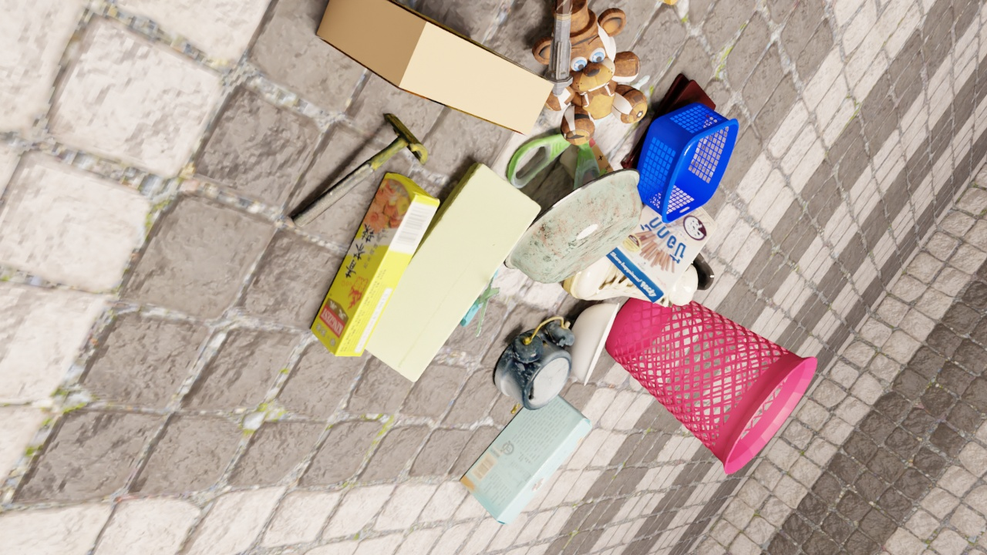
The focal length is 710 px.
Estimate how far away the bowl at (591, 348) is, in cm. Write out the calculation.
Endpoints: (609, 302), (578, 382)
Physical span ~ 10.6 cm
Apparent span = sqrt((609 - 578)**2 + (382 - 302)**2) = 86 px
Distance = focal length * physical span / apparent span = 710 * 10.6 / 86 = 87.5 cm
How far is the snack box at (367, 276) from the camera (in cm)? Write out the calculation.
Endpoints: (415, 182), (330, 352)
Physical span ~ 15.0 cm
Apparent span = sqrt((415 - 330)**2 + (352 - 182)**2) = 190 px
Distance = focal length * physical span / apparent span = 710 * 15.0 / 190 = 56.1 cm
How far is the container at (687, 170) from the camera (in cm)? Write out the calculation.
Endpoints: (713, 109), (662, 221)
Physical span ~ 13.3 cm
Apparent span = sqrt((713 - 662)**2 + (221 - 109)**2) = 123 px
Distance = focal length * physical span / apparent span = 710 * 13.3 / 123 = 76.8 cm
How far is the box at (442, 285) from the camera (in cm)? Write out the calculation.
Endpoints: (508, 182), (382, 361)
Physical span ~ 18.9 cm
Apparent span = sqrt((508 - 382)**2 + (361 - 182)**2) = 219 px
Distance = focal length * physical span / apparent span = 710 * 18.9 / 219 = 61.3 cm
